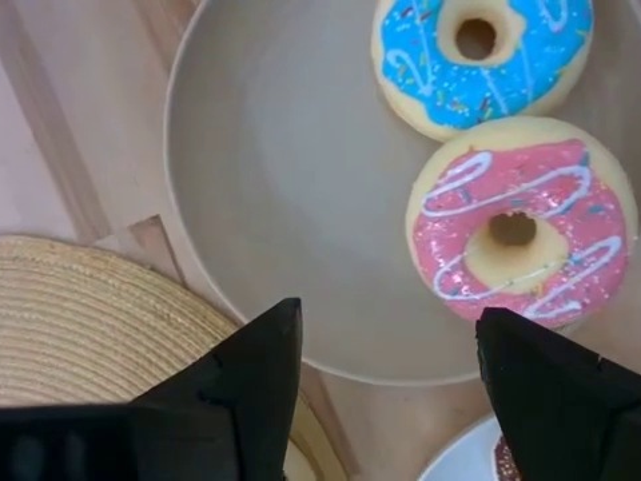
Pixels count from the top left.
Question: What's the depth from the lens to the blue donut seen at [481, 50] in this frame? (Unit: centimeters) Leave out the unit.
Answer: 18

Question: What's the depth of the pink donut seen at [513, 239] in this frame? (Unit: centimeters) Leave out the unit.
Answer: 16

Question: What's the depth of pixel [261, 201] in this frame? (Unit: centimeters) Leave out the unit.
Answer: 20

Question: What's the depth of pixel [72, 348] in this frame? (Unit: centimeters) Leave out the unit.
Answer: 23

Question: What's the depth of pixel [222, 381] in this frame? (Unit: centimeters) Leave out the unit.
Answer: 7

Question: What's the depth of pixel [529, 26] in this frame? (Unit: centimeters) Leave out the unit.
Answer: 15

